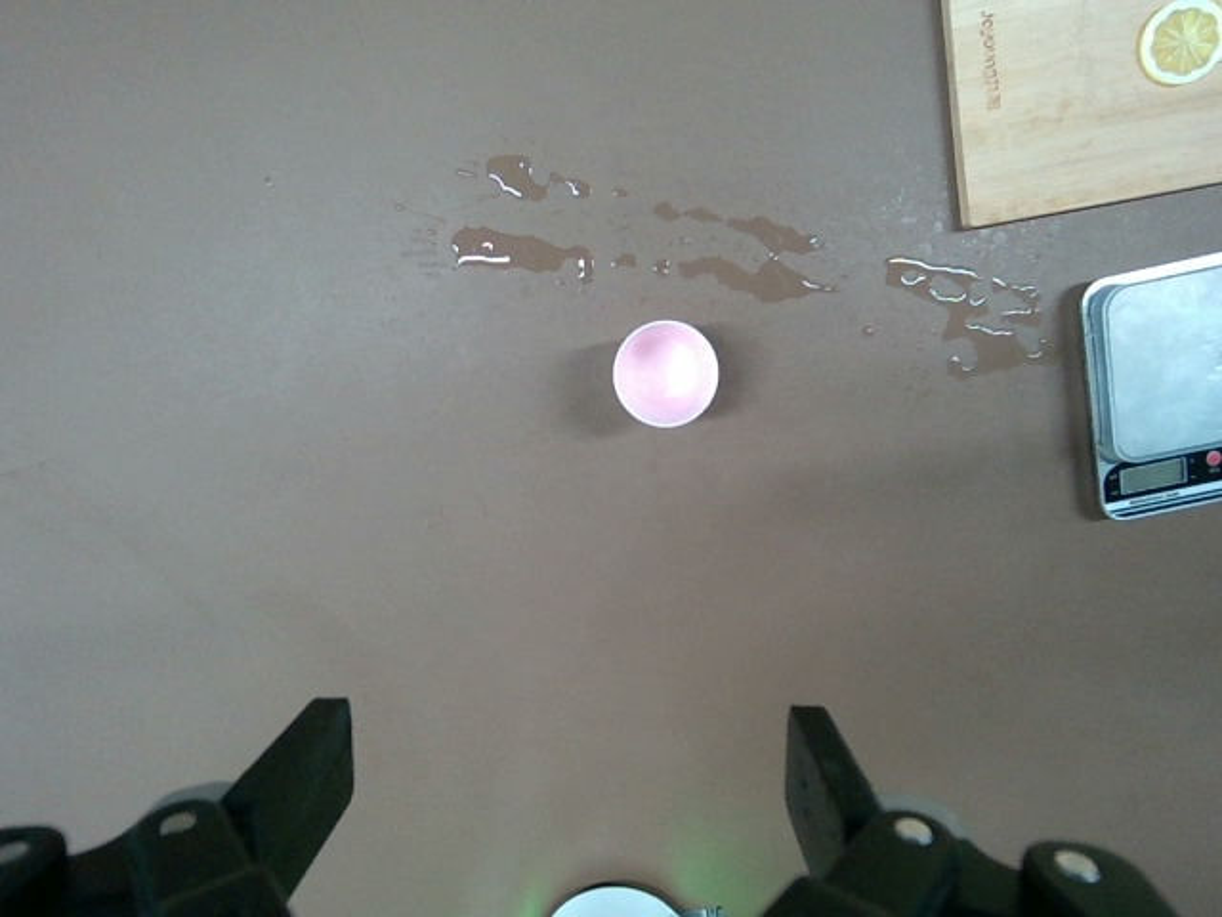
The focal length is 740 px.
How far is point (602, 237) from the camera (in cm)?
59.8
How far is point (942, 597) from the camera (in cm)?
65.6
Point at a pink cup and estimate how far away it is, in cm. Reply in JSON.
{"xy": [667, 373], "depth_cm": 57.3}
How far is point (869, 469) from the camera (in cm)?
63.5
